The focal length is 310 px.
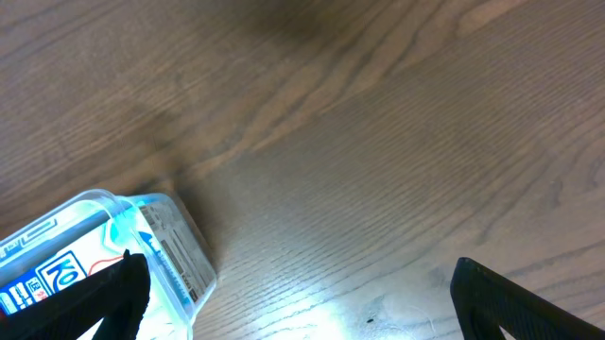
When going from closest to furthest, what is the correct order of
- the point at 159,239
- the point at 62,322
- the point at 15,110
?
the point at 62,322, the point at 159,239, the point at 15,110

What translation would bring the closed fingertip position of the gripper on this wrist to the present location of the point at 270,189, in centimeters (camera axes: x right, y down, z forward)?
(-2.8, -1.5, 20.3)

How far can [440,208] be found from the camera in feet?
0.942

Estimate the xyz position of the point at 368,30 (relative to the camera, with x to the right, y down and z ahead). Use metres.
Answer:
(0.064, -0.130, 0.287)

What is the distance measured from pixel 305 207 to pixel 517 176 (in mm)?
199

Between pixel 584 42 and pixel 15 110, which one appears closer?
pixel 584 42

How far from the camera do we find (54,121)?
0.310 m

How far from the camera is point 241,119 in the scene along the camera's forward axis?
0.298m

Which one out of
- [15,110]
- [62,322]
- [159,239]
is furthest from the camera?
[15,110]

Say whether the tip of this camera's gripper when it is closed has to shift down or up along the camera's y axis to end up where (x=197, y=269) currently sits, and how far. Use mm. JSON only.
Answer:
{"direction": "down", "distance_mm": 55}

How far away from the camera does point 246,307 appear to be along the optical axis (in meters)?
0.303

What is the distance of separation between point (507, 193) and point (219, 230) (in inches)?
10.83

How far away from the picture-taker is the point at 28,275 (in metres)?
0.284

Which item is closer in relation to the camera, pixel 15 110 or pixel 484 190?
pixel 484 190

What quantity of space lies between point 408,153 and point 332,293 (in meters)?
0.153

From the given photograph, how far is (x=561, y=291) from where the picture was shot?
28.2 centimetres

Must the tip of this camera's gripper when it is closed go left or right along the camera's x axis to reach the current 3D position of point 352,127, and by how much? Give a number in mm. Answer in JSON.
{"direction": "right", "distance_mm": 50}

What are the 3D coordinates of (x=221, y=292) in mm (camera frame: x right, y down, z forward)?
(-78, 123, 304)

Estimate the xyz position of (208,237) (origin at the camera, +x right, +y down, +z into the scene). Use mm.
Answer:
(-90, 68, 303)

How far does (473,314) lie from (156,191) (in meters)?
0.293

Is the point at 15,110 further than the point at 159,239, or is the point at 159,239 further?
the point at 15,110

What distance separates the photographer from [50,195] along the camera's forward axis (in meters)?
0.313

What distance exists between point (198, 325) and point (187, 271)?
8.9 centimetres

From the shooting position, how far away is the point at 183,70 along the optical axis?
30.0 cm

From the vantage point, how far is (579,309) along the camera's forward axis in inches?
11.10

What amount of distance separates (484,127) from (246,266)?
26.2cm

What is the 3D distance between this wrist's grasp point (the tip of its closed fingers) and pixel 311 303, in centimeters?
22.5
